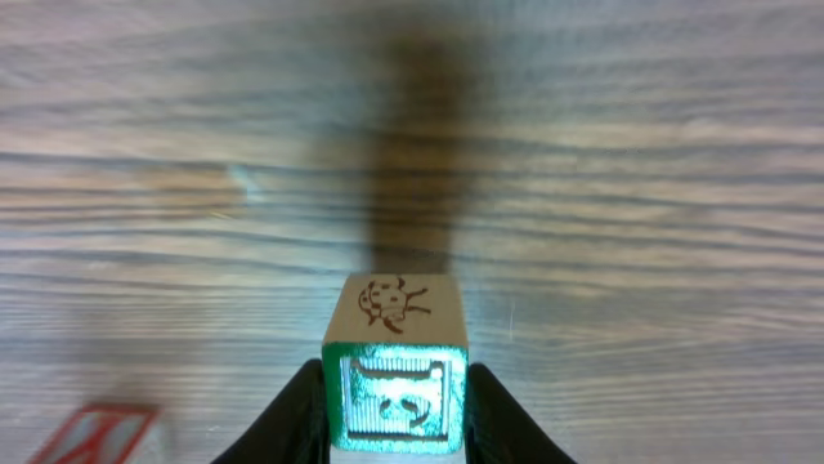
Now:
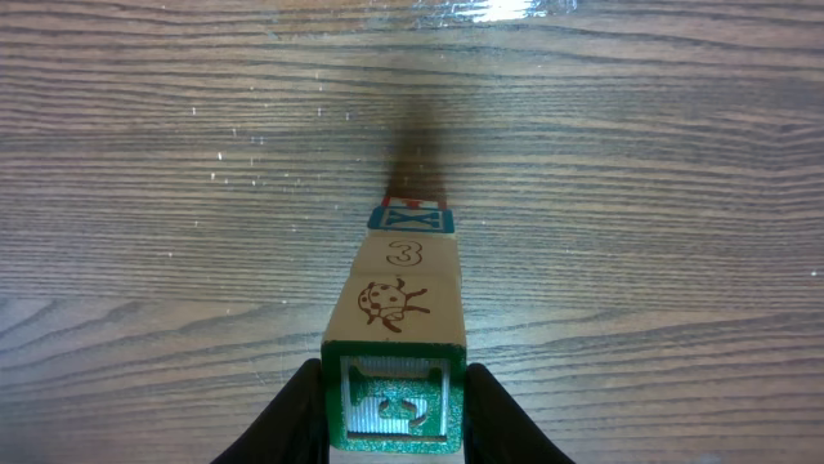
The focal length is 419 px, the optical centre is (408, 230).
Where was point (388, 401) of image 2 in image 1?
moved
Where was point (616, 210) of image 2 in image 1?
hidden
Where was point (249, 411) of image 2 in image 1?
out of view
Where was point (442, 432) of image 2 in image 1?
moved
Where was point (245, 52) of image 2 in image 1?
out of view
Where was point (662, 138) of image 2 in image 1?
hidden
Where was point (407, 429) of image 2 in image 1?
moved
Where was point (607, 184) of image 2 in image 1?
hidden
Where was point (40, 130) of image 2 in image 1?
out of view
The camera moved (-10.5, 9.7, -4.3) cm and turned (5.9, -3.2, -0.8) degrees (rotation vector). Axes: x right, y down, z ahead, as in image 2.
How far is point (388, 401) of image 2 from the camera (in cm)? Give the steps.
Same point in image 1: it moved, so can't triangulate
Estimated depth ≈ 8.5 cm
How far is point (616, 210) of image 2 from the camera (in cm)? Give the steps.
Same point in image 1: hidden, so can't triangulate
Estimated depth ≈ 19.4 cm
